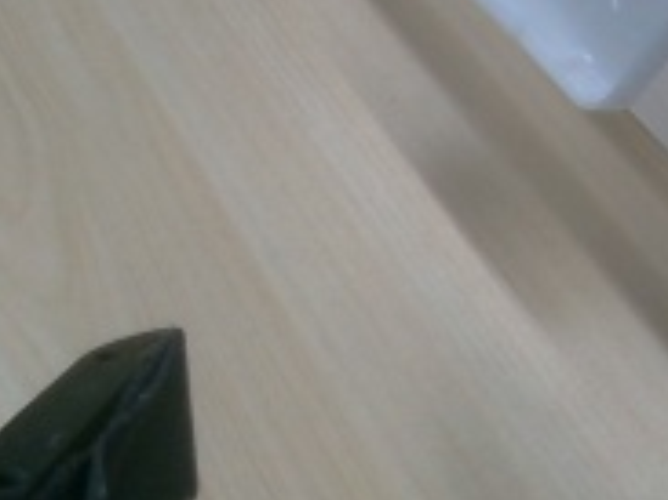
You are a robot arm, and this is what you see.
In camera coordinates, the spot at pixel (x=574, y=49) has a depth of 14.9 cm.
The spot at pixel (x=527, y=370) sits 17.9 cm from the camera.
From the viewpoint of this photo, the spot at pixel (x=545, y=158) is 20.5 cm away.
The camera sees the spot at pixel (x=337, y=282) at a depth of 19.7 cm.
Judging by eye, the spot at pixel (x=523, y=177) is 20.3 cm from the camera.
For the spot at pixel (x=187, y=125) versus the spot at pixel (x=297, y=395), closer to the camera is the spot at pixel (x=297, y=395).
